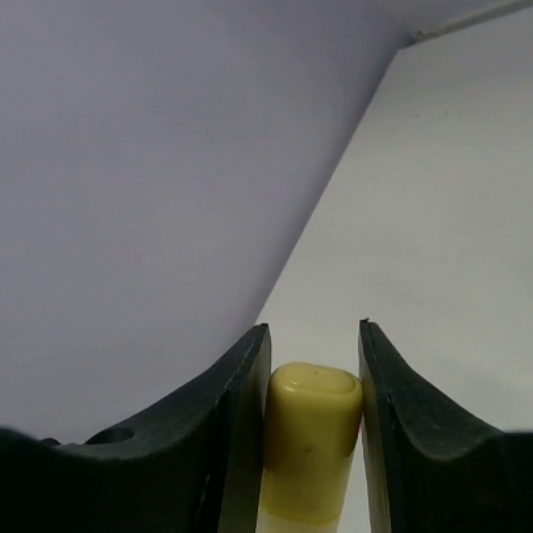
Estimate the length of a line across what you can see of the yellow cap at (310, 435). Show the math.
Physical span ~ 3.9 cm
Opposite edges: (302, 520), (317, 367)
Span in the image = sqrt((317 - 302)**2 + (520 - 367)**2) = 154 px
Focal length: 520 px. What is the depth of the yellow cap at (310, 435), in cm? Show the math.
Distance from the camera = focal length * physical span / span in the image = 520 * 3.9 / 154 = 13.2 cm
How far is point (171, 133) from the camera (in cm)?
63.5
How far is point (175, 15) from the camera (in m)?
0.612
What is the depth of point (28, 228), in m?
0.576
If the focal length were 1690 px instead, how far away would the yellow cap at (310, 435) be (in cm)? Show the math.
Distance from the camera = focal length * physical span / span in the image = 1690 * 3.9 / 154 = 42.8 cm
